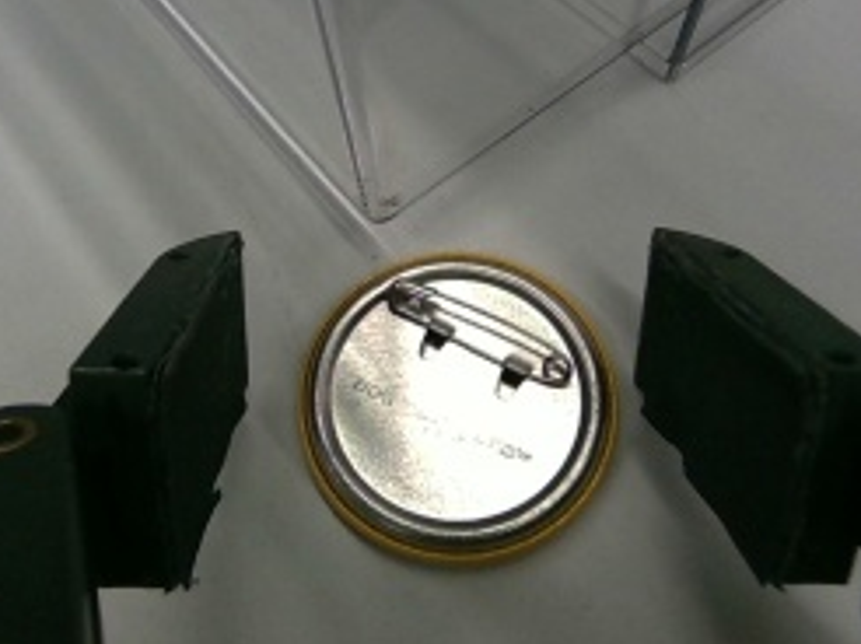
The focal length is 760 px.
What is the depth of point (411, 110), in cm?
13.5
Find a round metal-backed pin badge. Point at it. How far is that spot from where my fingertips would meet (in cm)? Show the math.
Where the fingertips would meet: at (440, 281), depth ≈ 11.2 cm
Round metal-backed pin badge: at (460, 386), depth ≈ 10.7 cm
Ahead = object depth - fingertip depth = 10.7 - 11.2 = -0.5 cm
Right of the fingertips ≈ 0.2 cm
Down from the fingertips ≈ 1.4 cm
Distance = √(ahead² + right² + down²) = √((-0.5)² + 0.2² + 1.4²) = 1.5 cm
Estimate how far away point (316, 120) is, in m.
0.14
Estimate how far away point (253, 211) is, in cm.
12.9
